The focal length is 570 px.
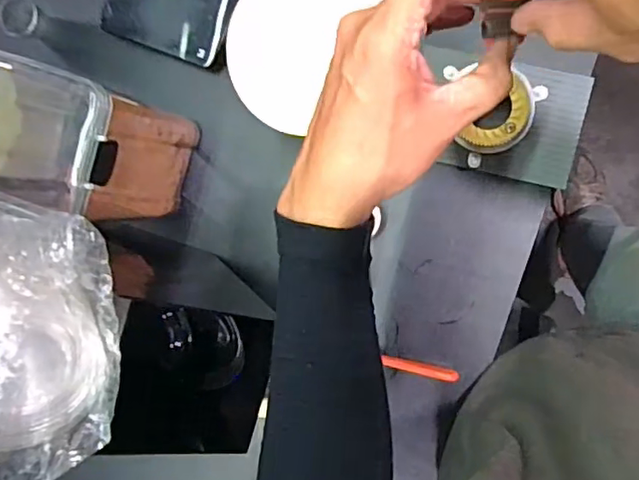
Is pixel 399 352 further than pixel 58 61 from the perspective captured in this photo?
No

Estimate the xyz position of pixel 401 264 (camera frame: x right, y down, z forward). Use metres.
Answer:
(0.079, 0.023, 0.532)

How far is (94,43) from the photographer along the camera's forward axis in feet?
1.925

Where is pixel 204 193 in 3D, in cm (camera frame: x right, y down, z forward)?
(-10.9, -4.5, 58.0)

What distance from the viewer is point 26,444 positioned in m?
0.373

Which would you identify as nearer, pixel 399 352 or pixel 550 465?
pixel 550 465

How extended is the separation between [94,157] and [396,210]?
0.253 metres

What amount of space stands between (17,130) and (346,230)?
0.390 meters

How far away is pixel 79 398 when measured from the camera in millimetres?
368

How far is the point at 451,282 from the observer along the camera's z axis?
51.6cm

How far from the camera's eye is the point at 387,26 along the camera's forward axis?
26.7 centimetres

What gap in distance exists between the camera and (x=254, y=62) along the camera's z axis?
49.7 centimetres

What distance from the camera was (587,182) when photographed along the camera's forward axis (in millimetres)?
1240

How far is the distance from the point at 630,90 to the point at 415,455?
3.614 ft

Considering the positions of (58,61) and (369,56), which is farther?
(58,61)

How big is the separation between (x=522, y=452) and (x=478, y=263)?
0.608 feet

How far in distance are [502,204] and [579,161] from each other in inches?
35.07

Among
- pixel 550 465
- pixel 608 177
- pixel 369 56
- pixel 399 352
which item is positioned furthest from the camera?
pixel 608 177

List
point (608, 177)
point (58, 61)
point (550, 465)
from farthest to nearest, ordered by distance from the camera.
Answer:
point (608, 177), point (58, 61), point (550, 465)

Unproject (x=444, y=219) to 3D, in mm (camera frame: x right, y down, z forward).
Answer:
(116, -19, 512)

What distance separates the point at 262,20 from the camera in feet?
1.606

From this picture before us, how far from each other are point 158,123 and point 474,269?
0.324 metres

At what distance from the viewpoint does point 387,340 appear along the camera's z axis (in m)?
0.538
